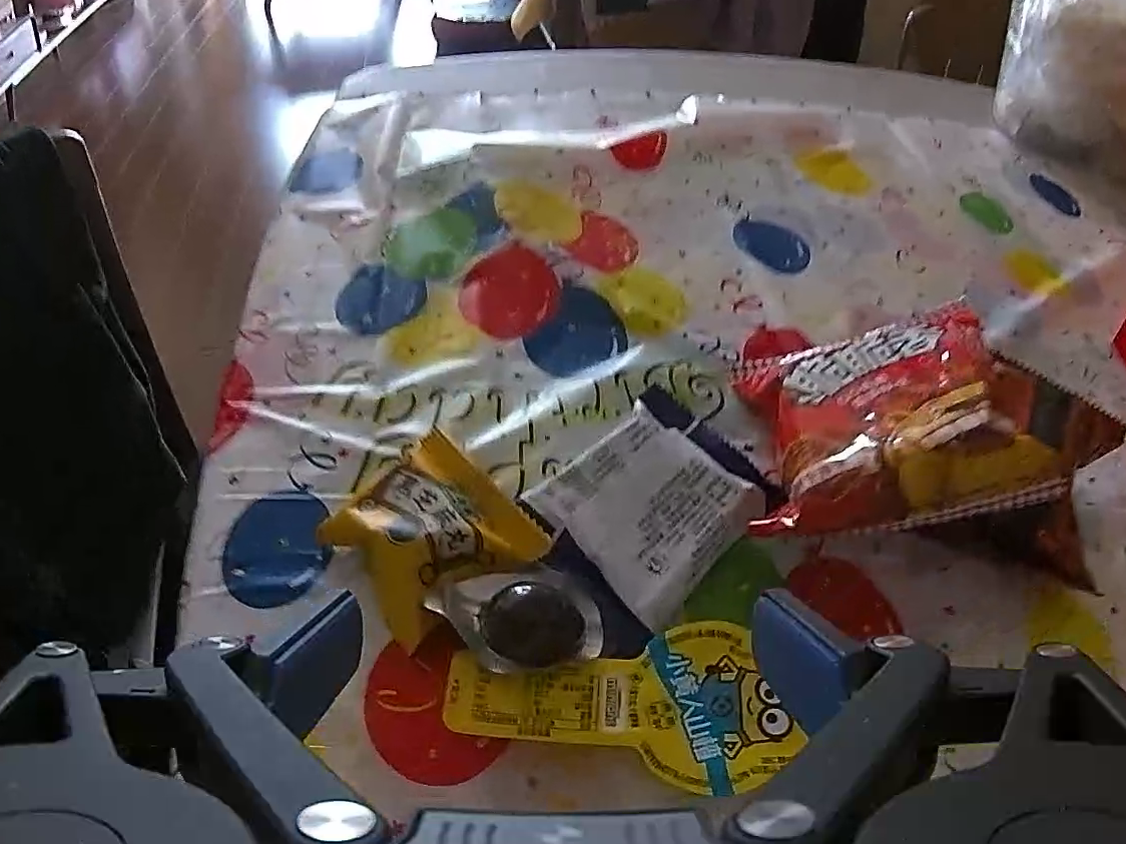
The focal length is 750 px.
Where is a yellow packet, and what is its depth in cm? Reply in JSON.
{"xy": [435, 521], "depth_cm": 21.8}
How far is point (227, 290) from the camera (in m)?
1.551
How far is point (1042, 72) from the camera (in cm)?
44.6
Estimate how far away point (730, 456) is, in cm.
24.8
